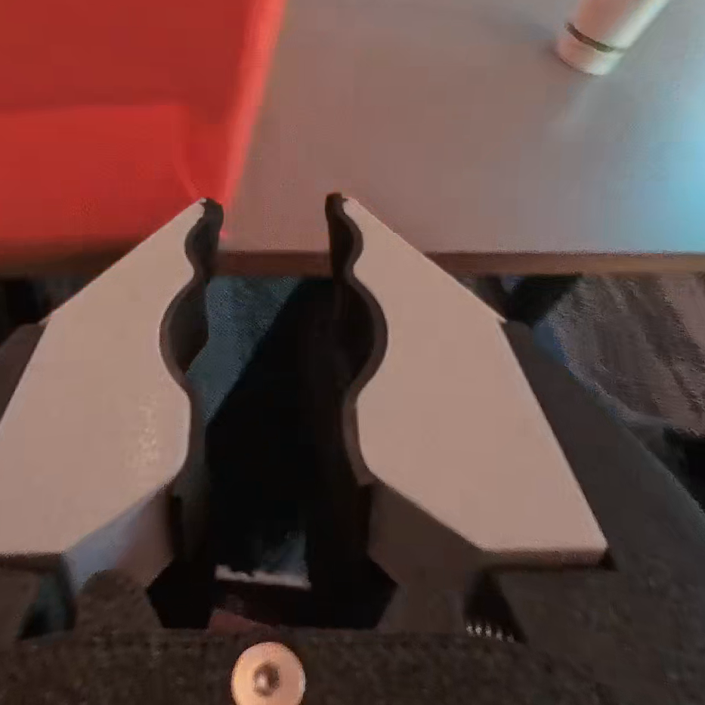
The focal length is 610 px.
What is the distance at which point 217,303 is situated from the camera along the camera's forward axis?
1.234 metres

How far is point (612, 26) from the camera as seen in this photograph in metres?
0.661

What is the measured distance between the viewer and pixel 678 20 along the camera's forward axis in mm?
851

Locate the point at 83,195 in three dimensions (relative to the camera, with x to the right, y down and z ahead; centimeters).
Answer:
(-15.4, -9.1, 32.0)

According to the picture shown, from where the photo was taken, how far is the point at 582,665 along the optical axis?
62 mm

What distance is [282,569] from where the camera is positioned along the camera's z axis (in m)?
1.015

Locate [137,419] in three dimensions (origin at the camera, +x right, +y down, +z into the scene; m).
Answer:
(-0.028, 0.008, 0.078)

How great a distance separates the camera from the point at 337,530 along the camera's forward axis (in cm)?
42.7

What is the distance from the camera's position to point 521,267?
0.549 meters

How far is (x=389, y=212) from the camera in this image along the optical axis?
51.5 centimetres

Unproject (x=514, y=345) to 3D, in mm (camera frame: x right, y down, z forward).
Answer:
(23, -2, 95)

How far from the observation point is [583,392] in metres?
0.089
